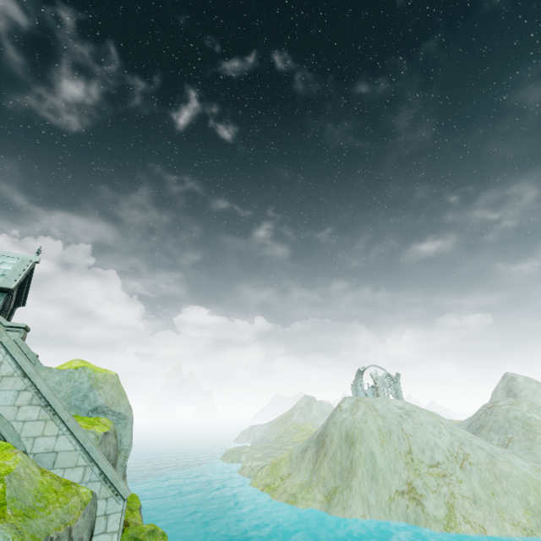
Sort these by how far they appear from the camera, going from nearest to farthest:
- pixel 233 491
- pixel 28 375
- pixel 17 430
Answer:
1. pixel 17 430
2. pixel 28 375
3. pixel 233 491

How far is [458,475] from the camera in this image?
21.4 m

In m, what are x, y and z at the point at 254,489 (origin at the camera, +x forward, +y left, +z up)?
(30.42, 1.76, -24.58)

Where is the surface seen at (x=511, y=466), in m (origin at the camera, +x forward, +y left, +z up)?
(21.00, -18.74, -15.19)

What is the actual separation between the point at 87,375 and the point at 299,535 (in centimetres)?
2169

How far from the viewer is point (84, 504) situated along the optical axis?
6.71 meters

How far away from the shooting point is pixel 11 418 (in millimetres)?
7238

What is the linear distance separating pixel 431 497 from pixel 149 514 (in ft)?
96.7

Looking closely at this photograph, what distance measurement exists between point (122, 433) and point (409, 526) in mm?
21846

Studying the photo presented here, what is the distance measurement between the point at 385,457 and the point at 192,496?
28.4 meters

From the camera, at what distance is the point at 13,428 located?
23.7 ft

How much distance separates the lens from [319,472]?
2605 cm

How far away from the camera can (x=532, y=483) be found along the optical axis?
19.8 m

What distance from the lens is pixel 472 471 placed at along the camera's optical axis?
21250 millimetres

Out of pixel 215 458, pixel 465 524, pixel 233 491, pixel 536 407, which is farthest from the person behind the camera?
pixel 215 458

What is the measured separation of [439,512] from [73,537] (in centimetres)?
2430

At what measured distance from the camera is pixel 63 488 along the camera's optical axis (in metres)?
6.67

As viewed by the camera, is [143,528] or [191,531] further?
[191,531]

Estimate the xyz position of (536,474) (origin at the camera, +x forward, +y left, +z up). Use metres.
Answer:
(20.36, -20.01, -15.36)

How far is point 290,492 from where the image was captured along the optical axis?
2625 centimetres

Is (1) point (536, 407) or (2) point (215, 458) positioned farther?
(2) point (215, 458)

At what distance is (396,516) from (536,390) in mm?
63634

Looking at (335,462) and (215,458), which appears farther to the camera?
(215,458)
